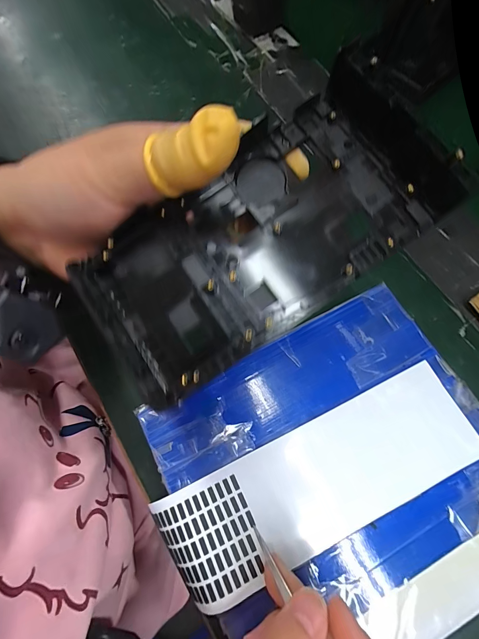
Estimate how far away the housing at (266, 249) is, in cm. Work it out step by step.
Opposite edges: (111, 347), (413, 114)
True span ≈ 15.8 cm
Span in pixels = sqrt((413 - 111)^2 + (347 - 114)^2) = 381 px
Focal length ≈ 290 px
Depth = focal length * true span / span in pixels = 290 * 15.8 / 381 = 12.0 cm
